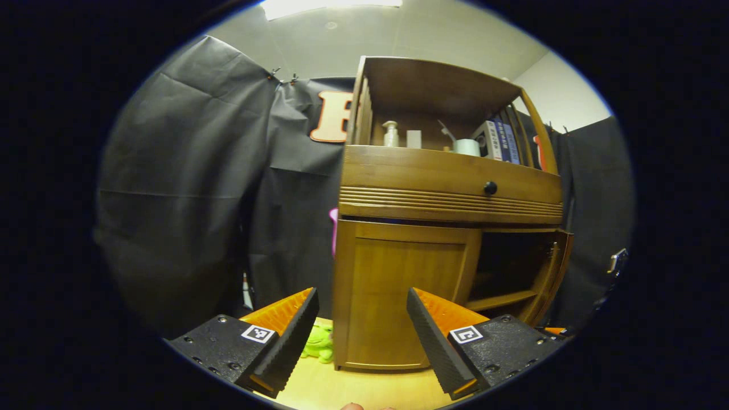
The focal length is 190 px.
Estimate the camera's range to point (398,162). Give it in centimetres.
30.9 cm
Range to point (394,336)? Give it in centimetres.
32.7 cm
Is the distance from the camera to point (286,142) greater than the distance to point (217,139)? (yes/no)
yes
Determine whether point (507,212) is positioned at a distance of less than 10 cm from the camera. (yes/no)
no
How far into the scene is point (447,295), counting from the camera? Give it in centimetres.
31.0 cm
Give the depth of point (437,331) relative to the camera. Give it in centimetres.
7.4 cm
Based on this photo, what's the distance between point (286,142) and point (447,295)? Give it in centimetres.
81.1 cm
